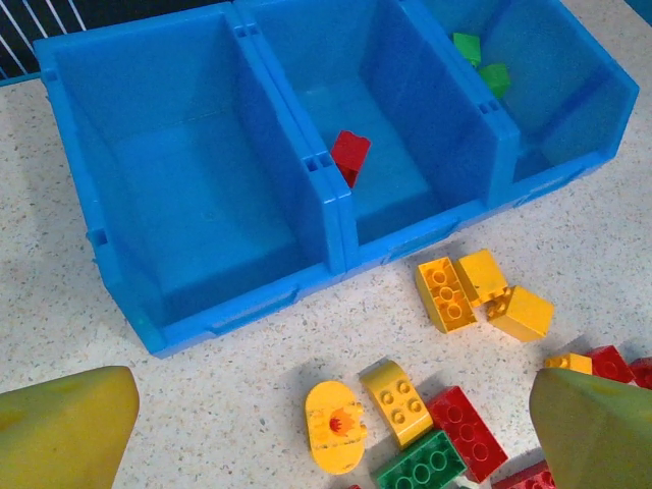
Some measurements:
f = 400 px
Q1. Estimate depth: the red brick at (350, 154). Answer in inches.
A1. ~14.8 inches

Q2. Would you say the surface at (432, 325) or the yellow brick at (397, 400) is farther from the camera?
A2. the surface at (432, 325)

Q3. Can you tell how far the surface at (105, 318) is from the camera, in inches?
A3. ~12.9 inches

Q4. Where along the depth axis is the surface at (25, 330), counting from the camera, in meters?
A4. ~0.315 meters

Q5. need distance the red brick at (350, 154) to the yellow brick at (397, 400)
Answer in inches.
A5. ~8.7 inches

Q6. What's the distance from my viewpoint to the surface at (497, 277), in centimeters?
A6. ~35.1 centimeters

